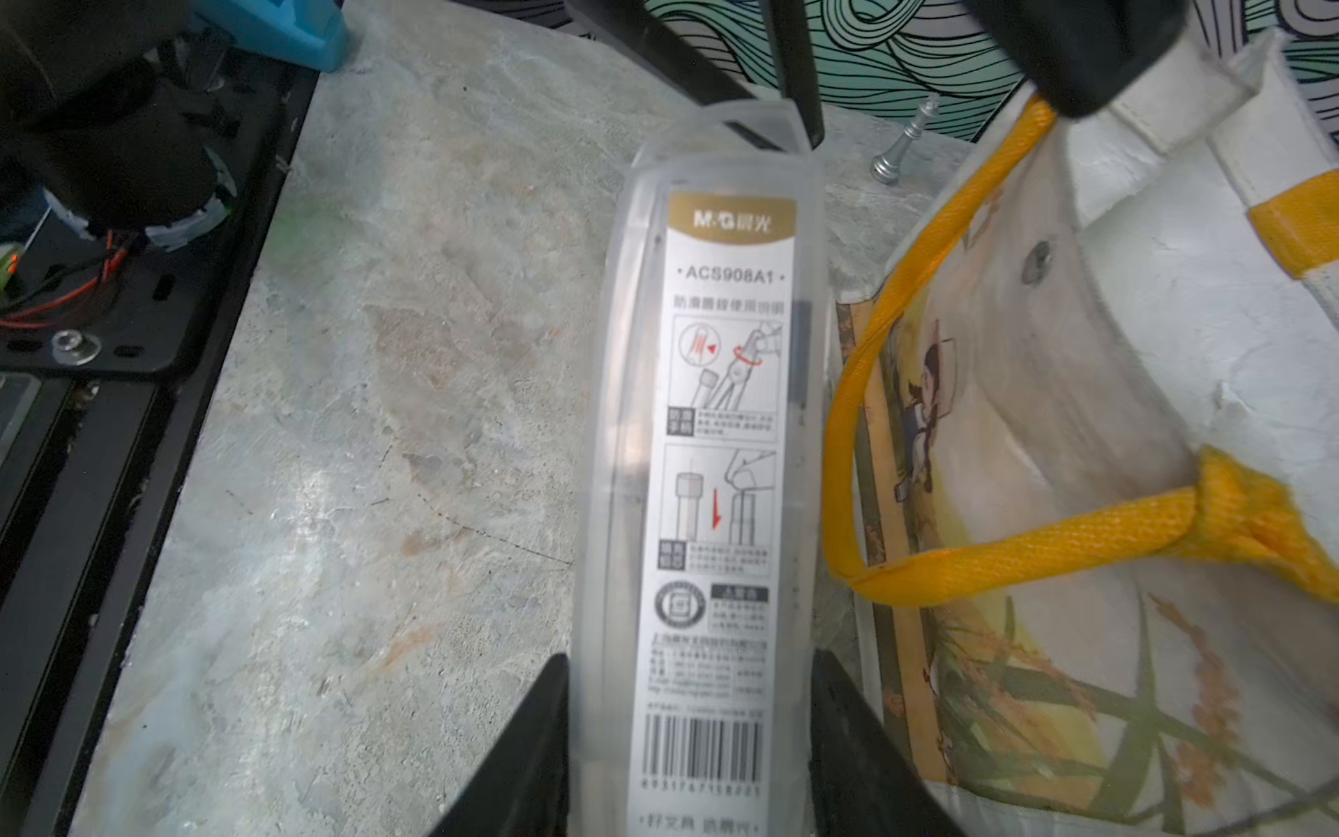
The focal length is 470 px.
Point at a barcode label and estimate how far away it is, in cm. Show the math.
Location: (694, 748)
Endpoints: (644, 744), (761, 754)
Apparent span = √((761 - 644)² + (754 - 744)²) = 117 px
True span ≈ 1.7 cm
Depth = focal length × true span / apparent span = 470 × 1.7 / 117 = 6.8 cm
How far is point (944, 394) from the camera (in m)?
0.211
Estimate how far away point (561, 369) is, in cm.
29.6
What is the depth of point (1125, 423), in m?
0.123
